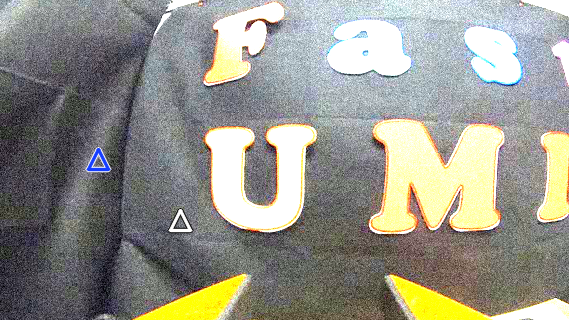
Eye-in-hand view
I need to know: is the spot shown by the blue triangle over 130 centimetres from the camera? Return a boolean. False
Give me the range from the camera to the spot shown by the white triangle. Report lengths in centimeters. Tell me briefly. 71.2 centimetres.
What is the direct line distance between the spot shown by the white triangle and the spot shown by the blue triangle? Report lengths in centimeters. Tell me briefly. Around 34.5 centimetres, point to point.
